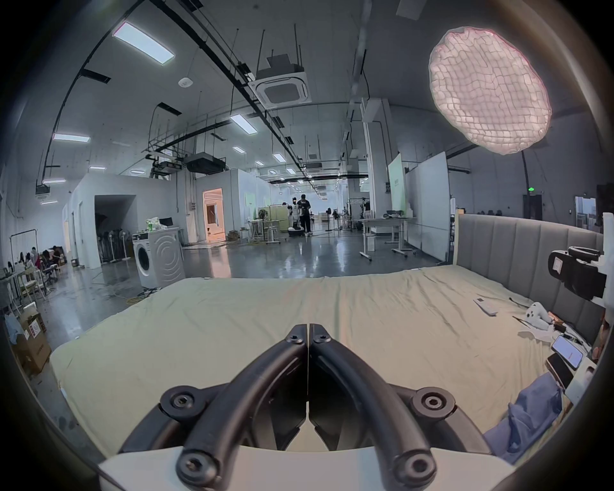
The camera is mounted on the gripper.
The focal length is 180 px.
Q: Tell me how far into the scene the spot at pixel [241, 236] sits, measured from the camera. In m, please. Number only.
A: 6.457
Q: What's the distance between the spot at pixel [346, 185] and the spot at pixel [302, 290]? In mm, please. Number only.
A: 6741
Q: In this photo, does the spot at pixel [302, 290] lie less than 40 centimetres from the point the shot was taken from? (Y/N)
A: N
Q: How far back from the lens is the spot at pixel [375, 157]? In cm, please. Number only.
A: 530.1
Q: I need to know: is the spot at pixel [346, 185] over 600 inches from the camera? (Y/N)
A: N
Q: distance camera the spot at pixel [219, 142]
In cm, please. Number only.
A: 601.3
